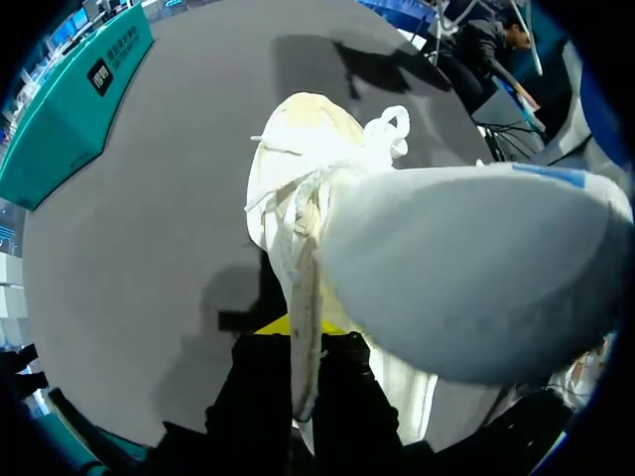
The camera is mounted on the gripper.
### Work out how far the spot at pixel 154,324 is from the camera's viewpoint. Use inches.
around 5.6 inches

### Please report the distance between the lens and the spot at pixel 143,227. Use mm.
around 156 millimetres

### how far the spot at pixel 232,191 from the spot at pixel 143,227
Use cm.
around 10.0 centimetres

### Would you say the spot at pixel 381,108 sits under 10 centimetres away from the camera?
no

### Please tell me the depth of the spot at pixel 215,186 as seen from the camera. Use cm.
around 17.3 centimetres

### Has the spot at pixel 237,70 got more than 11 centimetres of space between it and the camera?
yes

